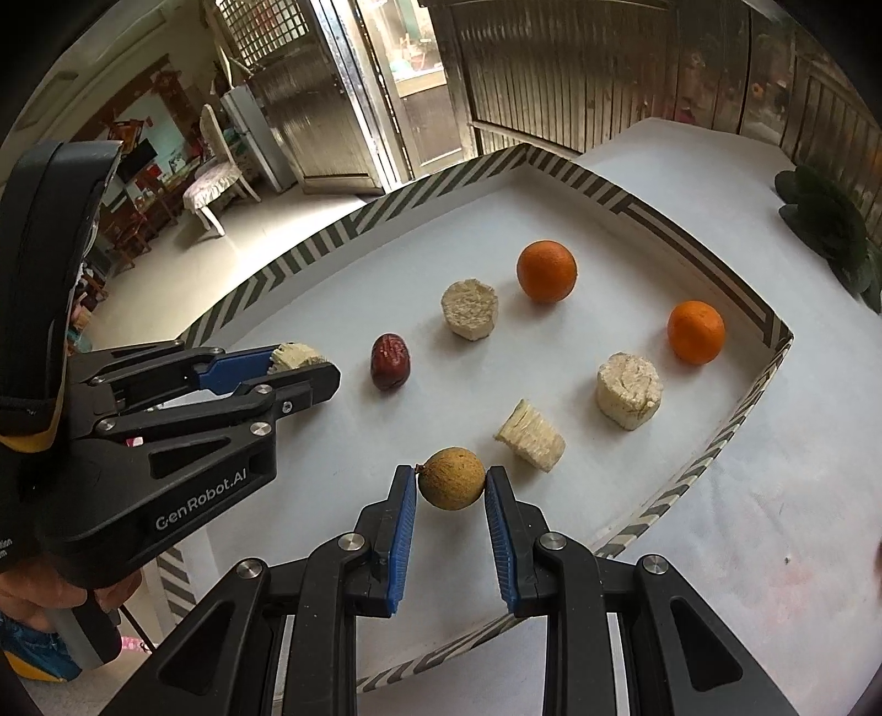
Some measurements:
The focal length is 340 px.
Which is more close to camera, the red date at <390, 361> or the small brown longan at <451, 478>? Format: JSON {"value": "small brown longan"}
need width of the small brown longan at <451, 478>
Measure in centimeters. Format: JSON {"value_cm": 2.3}
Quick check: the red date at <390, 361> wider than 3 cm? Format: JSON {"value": false}
